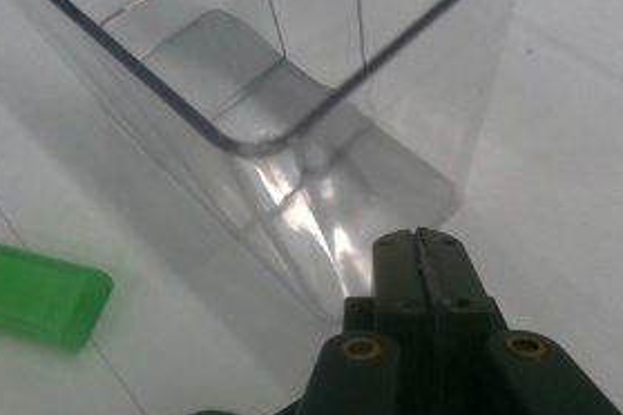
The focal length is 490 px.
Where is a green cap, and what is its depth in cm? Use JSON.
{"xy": [27, 293], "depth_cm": 13.2}
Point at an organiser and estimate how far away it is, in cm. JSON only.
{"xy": [295, 85], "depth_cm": 17.5}
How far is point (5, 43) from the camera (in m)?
0.19
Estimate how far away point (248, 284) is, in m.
0.14
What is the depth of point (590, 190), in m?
0.15
